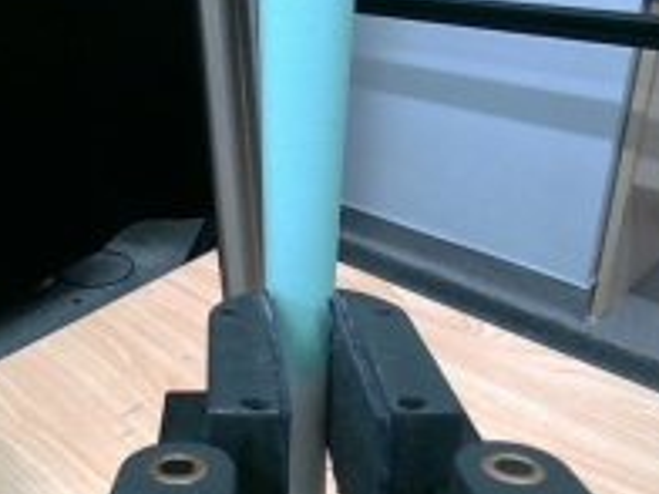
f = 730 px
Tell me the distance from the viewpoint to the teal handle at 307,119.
8.8 centimeters
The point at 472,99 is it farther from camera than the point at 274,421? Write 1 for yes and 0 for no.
1
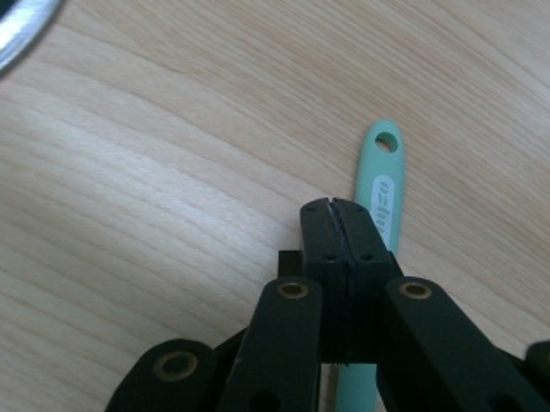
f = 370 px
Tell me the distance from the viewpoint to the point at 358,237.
8.1 centimeters
